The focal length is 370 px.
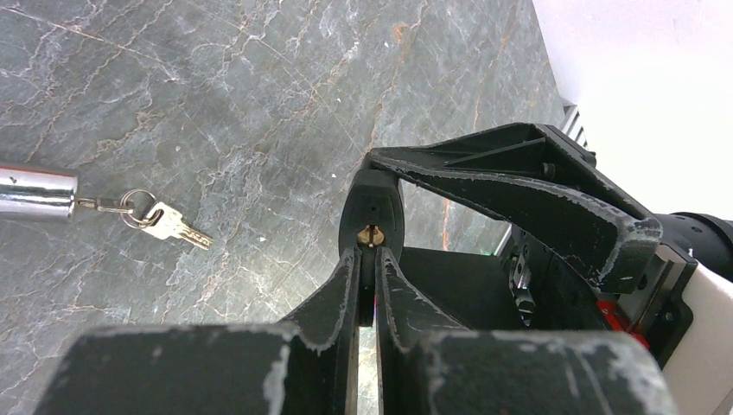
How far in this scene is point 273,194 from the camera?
0.825 ft

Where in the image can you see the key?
[368,290]

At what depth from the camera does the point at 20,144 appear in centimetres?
16.6

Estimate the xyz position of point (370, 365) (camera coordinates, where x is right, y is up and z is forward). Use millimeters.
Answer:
(-1, -47, 111)

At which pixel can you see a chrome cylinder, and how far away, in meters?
(35, 192), 0.152 meters

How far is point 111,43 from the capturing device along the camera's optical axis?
0.612ft

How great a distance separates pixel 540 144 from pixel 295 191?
0.539ft

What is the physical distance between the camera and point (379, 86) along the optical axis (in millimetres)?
309

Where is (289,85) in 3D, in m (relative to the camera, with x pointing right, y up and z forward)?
(-0.057, 0.084, 0.254)

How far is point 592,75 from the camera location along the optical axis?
54.1 cm

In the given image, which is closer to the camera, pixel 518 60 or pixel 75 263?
pixel 75 263

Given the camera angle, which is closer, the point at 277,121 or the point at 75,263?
the point at 75,263

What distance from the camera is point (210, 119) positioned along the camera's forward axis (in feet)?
0.725

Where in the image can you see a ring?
(126,200)

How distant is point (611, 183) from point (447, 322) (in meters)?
0.076

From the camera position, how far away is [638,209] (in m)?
0.100

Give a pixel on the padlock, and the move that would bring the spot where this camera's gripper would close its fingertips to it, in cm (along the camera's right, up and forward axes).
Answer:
(378, 203), offset (0.4, 2.1, 1.6)

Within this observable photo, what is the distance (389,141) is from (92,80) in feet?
0.676

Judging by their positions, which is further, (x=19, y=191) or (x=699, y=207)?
(x=699, y=207)

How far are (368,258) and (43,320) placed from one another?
0.165m

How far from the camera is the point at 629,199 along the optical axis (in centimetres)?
10.6
